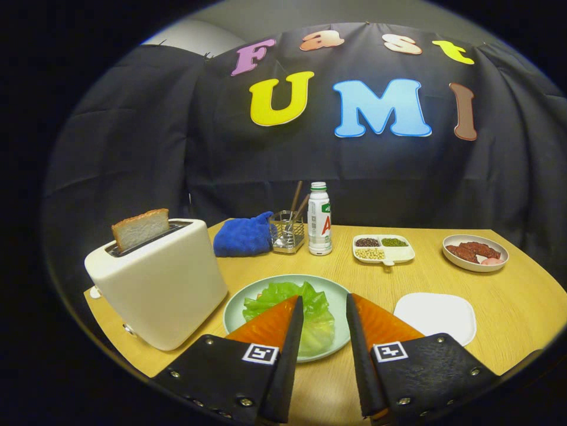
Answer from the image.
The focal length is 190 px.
Tell me if the point at x=281, y=138 is beyond 100 centimeters from the camera.
1) No 2) Yes
Answer:
1
In this picture, how far from the camera is the point at x=401, y=220?
1) 40.2 centimeters 2) 153.6 centimeters 3) 62.8 centimeters 4) 98.2 centimeters
Answer:
3
please estimate depth for the point at x=471, y=251
1) 32.6 centimeters 2) 16.8 centimeters
Answer:
1
From the camera, how far is the point at x=205, y=275?
1) 50.7 centimeters 2) 16.1 centimeters 3) 28.5 centimeters
Answer:
3
how about the point at x=387, y=146, is it farther than 100 centimeters from the camera
1) No 2) Yes
Answer:
1
